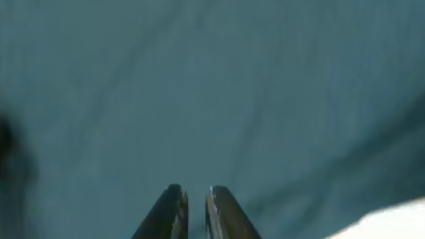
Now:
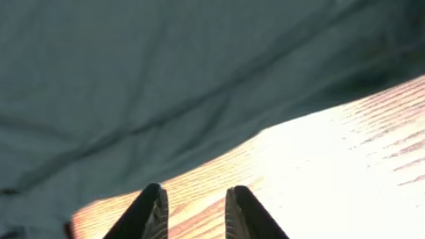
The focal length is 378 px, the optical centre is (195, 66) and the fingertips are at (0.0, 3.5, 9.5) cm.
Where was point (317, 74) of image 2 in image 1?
[424, 160]
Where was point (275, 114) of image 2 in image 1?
[383, 196]
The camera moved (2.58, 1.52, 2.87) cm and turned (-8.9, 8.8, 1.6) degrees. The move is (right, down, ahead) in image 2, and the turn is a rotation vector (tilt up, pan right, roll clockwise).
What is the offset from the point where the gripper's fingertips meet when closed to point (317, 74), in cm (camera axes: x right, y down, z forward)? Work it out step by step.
Same point in image 1: (424, 160)
Lens distortion: too large to triangulate
Depth by eye ~ 26.2 cm
Right of the camera = (x - centre x) * depth / focal length = (317 - 195) * 26.2 / 378 = 8.5 cm
Down from the camera = (y - centre y) * depth / focal length = (74 - 66) * 26.2 / 378 = 0.6 cm
Offset = (right, down, depth) - fingertips = (8.5, 0.6, 26.2) - (0.0, 3.5, 9.5) = (8.5, -2.9, 16.7) cm
Between the fingers? no
